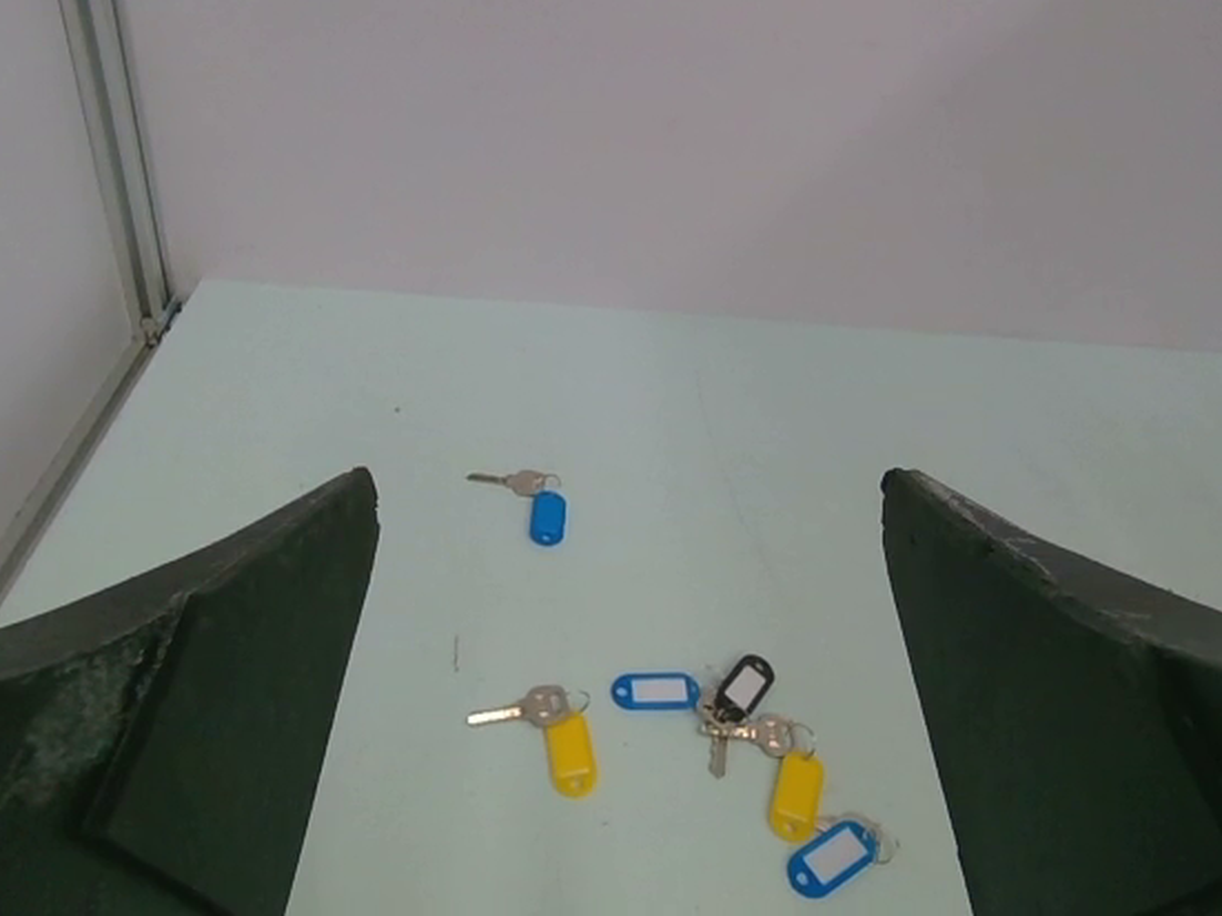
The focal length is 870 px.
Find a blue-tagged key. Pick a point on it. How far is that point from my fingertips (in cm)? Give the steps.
Where the fingertips would meet: pixel (624, 493), depth ≈ 14.9 cm
Blue-tagged key: pixel (639, 688), depth ≈ 47.5 cm
Forward = object depth − fingertip depth = 47.5 − 14.9 = 32.6 cm
Right of the fingertips ≈ 0.4 cm
Down from the fingertips ≈ 14.6 cm
Straight-line distance = √(forward² + right² + down²) = √(32.6² + 0.4² + 14.6²) = 35.7 cm
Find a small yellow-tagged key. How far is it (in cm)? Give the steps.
Location: (801, 770)
Edge pixels: (788, 841), (804, 754)
Size in pixels = √((804 − 788)² + (841 − 754)²) = 88 px
Actual size ≈ 4.3 cm
Depth = focal length × actual size / size in pixels = 870 × 4.3 / 88 = 42.5 cm
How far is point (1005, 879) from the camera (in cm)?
10.1
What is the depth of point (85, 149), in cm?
63.0
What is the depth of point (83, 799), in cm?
7.1
